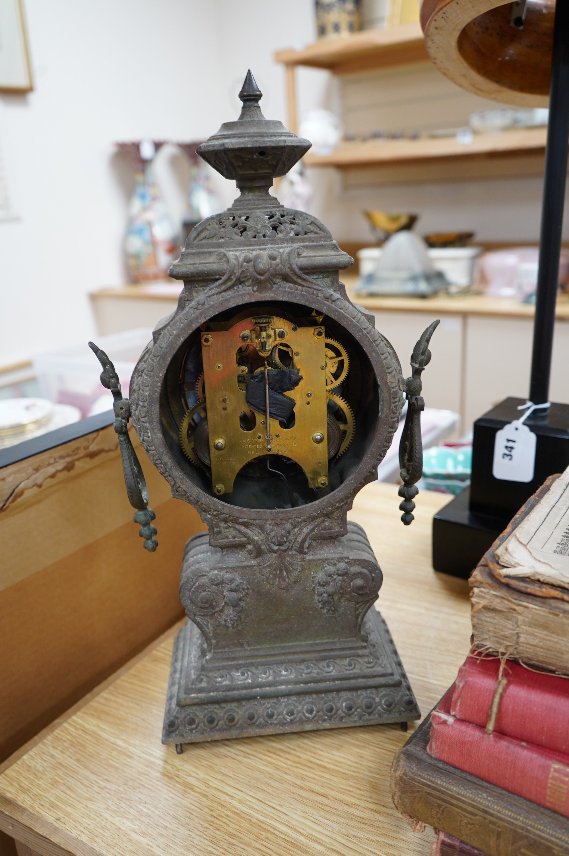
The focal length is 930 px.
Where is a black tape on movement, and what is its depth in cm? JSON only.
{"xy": [274, 392], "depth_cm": 64.9}
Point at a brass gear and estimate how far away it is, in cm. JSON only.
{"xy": [192, 428], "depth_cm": 66.9}
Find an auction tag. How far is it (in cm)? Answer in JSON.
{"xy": [514, 453], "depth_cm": 77.2}
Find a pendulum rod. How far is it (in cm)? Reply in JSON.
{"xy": [267, 407], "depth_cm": 64.7}
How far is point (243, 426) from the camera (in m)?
0.677
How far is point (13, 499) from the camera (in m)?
0.672
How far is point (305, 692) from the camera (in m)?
0.661
